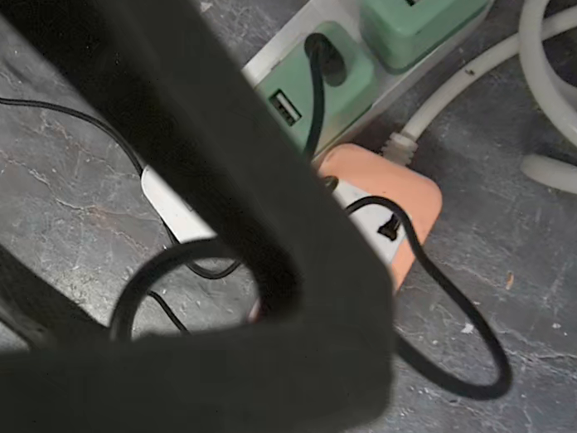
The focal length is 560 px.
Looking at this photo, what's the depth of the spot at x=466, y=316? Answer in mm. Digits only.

268

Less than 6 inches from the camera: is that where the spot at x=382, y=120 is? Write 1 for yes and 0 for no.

0

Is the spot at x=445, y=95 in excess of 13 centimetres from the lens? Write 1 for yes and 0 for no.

1

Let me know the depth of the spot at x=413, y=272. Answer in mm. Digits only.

271

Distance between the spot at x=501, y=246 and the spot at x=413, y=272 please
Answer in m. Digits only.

0.036

